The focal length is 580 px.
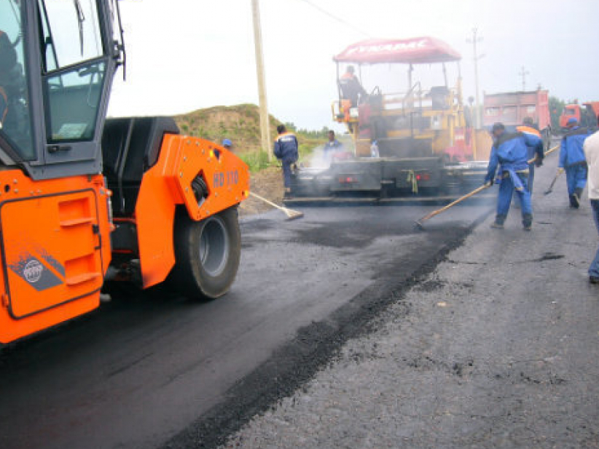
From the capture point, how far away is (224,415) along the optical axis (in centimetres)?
318

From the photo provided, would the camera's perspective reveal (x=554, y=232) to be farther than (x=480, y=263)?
Yes

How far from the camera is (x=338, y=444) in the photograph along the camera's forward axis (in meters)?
2.88

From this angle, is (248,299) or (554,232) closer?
(248,299)

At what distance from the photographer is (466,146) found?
575 inches

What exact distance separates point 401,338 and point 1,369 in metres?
2.82

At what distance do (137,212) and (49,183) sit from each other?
902mm

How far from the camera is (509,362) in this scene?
3.81 meters

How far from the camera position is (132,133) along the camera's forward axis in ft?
15.4

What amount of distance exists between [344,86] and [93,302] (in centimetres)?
1165

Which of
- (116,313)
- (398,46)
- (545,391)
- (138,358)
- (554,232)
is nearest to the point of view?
(545,391)

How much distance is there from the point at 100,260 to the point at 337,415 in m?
1.84

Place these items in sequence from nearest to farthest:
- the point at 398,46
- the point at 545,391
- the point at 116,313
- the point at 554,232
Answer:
the point at 545,391 < the point at 116,313 < the point at 554,232 < the point at 398,46

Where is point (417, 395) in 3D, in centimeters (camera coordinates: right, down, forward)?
(69, 100, 337)

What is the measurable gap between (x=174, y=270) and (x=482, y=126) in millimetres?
23264

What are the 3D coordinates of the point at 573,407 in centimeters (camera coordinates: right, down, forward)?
(150, 100, 317)

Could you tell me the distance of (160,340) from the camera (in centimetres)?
445

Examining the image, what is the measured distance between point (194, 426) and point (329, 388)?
857 millimetres

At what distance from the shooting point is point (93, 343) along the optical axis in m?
4.41

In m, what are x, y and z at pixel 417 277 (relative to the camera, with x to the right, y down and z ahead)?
(1.23, 0.56, 6.06)

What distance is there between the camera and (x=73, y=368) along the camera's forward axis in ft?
12.9

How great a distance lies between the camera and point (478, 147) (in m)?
15.8
